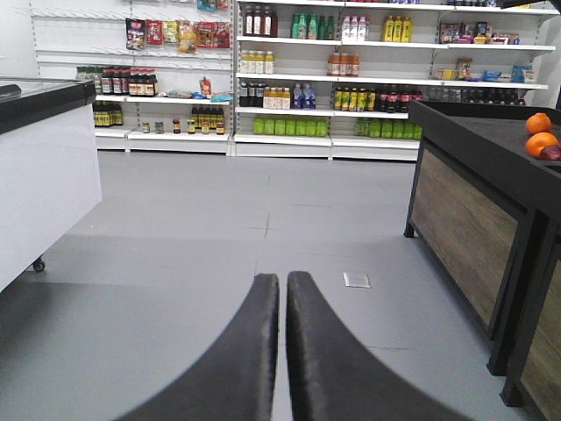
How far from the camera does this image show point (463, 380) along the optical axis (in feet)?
4.721

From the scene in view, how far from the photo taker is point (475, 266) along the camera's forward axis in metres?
1.613

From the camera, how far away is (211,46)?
4005 millimetres

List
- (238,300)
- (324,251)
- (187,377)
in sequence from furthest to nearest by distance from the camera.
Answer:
(324,251)
(238,300)
(187,377)

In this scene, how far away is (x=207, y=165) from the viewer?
3653 mm

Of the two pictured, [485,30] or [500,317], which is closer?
[500,317]

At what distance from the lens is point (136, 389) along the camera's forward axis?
1346mm

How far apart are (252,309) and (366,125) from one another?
13.651 ft

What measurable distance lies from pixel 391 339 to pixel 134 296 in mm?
1039

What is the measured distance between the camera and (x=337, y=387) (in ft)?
0.219

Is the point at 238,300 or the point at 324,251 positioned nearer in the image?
the point at 238,300

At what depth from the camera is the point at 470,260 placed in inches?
65.19

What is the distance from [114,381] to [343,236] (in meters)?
1.433

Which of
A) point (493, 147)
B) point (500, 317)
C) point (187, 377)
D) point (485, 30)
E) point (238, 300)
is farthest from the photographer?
point (485, 30)

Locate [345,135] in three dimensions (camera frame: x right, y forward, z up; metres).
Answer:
(0.657, 4.187, 0.583)

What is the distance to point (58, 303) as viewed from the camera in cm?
175.7

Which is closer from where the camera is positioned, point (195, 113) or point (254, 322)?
point (254, 322)

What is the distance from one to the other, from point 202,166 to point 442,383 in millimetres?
2634

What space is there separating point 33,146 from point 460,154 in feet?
4.716

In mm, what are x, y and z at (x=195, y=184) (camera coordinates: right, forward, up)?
(-607, 3187, 82)

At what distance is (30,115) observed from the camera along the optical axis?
1324 mm

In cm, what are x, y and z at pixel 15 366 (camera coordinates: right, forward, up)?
(-84.8, 141.6, -55.2)

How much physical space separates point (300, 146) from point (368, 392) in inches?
153.49
